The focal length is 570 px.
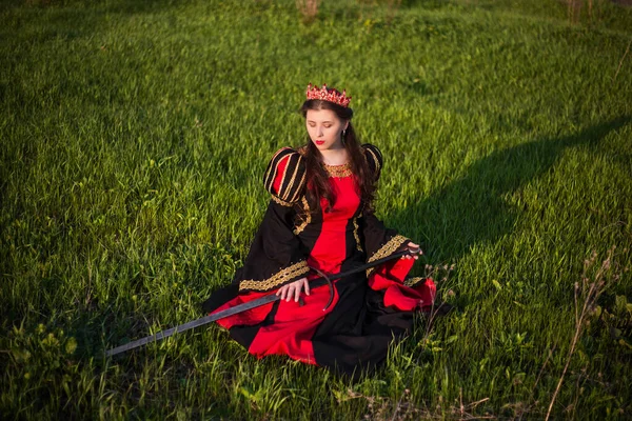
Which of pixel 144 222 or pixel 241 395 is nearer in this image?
pixel 241 395

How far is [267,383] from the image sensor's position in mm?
2836

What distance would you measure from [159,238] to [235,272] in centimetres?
73

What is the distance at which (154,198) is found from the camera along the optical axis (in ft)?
14.6

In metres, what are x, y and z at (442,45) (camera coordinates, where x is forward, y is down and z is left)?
(10.45, -3.03, -2.34)

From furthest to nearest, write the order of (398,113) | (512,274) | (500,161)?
(398,113)
(500,161)
(512,274)

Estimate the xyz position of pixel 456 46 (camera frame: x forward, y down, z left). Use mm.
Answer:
(10422, -3005, -2580)

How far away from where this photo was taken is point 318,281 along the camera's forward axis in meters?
3.32

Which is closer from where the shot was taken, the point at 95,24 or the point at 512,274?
the point at 512,274

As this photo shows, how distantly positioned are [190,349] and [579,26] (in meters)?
11.8

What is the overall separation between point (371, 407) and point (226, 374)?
2.61 ft

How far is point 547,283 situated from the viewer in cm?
401

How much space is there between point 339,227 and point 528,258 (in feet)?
5.41

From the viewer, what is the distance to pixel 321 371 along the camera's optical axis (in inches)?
121

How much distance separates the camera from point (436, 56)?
32.4ft

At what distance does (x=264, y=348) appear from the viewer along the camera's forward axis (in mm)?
3072

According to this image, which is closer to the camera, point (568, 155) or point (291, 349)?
point (291, 349)

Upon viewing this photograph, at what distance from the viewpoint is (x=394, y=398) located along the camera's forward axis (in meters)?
2.89

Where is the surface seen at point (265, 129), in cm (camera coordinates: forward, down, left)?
(620, -88, 55)

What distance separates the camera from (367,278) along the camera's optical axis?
3.65 meters

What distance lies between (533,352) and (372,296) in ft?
3.26

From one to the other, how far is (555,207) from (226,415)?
3520mm

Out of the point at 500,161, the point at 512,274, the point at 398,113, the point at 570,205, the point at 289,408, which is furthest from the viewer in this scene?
the point at 398,113
